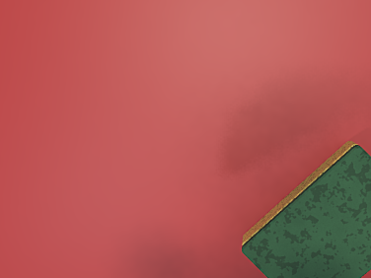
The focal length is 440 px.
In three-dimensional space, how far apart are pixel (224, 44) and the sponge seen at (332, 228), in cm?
12.6
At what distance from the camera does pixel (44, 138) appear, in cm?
29.6
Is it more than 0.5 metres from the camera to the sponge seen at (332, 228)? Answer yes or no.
No
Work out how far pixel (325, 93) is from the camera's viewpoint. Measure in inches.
10.4
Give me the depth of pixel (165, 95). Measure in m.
0.280
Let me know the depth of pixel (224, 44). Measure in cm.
27.1
